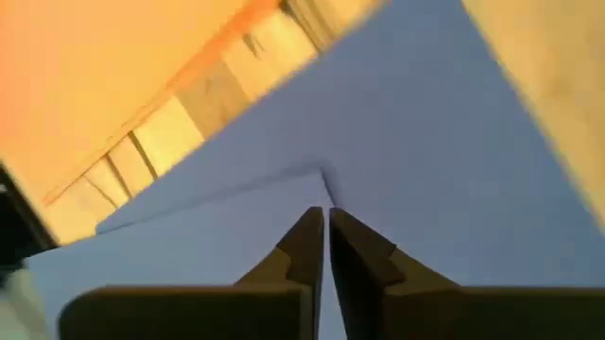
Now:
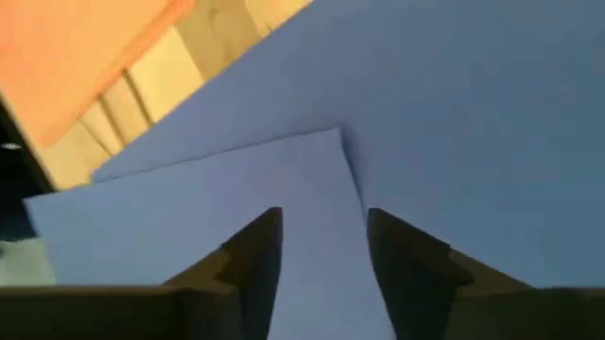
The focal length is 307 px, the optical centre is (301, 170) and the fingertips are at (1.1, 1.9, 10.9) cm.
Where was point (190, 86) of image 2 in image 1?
[191, 144]
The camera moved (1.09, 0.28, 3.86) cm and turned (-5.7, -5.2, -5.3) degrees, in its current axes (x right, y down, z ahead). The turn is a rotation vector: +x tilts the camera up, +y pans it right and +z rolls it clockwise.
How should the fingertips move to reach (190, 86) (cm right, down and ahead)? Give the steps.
Match in image 1: (191, 144)
Lens distortion: small
Corrected for the turn = (191, 144) rotated by (5.7, 5.2, 5.3) degrees = (224, 105)
Disparity in x = 224 - 190 = 34 px
Pixels from centre = 224 - 301 = -77 px
Depth = (focal length × move right - pixels from centre × move ahead) / disparity = (307 × 1.09 - (-77) × 3.86) / 34 = (334.63 - (-297.22)) / 34 = 631.85 / 34 = 18.6 cm
Right of the camera = (x - centre x) × depth / focal length = (190 - 301) × 18.6 / 307 = -6.7 cm
Down from the camera = (y - centre y) × depth / focal length = (86 - 170) × 18.6 / 307 = -5.1 cm
From the fingertips = (right, down, depth) - fingertips = (-6.7, -5.1, 18.6) - (1.1, 1.9, 10.9) = (-7.8, -7.0, 7.7) cm
Between the fingers? no
